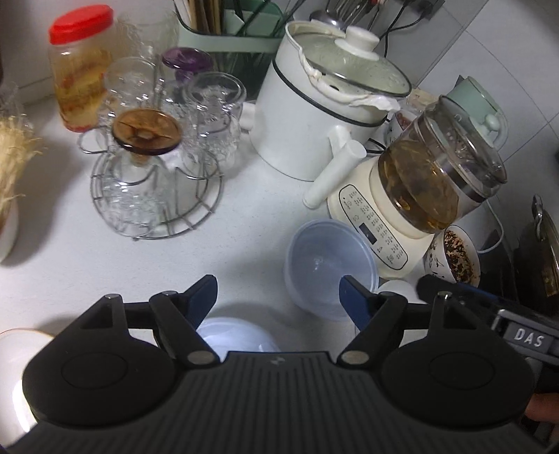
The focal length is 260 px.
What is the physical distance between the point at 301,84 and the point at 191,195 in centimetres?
17.9

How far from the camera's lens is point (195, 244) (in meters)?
0.285

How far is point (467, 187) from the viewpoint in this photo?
10.16 inches

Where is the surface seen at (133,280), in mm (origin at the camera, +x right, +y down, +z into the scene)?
(-153, 64, 240)

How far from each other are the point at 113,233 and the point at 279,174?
0.238 metres

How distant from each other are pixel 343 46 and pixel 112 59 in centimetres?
30.0

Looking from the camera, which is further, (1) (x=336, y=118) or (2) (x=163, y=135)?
(1) (x=336, y=118)

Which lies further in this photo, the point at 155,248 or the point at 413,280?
the point at 413,280

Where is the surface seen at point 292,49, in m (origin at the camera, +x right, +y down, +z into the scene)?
(0.015, -0.187, 0.245)

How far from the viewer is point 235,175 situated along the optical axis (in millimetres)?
348

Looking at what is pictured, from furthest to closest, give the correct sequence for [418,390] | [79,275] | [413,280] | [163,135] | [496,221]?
1. [496,221]
2. [413,280]
3. [79,275]
4. [163,135]
5. [418,390]

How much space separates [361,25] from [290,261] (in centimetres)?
39.8

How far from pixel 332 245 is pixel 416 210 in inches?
5.10

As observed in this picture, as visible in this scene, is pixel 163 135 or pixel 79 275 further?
pixel 79 275

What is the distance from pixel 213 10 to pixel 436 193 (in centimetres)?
38.0

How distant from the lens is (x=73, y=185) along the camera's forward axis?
0.252 m

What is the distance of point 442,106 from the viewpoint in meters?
0.258

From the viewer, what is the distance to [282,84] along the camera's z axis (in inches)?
10.88

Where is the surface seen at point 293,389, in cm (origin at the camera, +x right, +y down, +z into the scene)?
(0.3, 3.8, 4.9)

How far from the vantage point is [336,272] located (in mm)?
331

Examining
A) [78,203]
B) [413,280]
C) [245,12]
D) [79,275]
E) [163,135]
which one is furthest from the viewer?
[413,280]

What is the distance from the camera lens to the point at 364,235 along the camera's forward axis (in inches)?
13.14

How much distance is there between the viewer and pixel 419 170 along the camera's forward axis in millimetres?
297
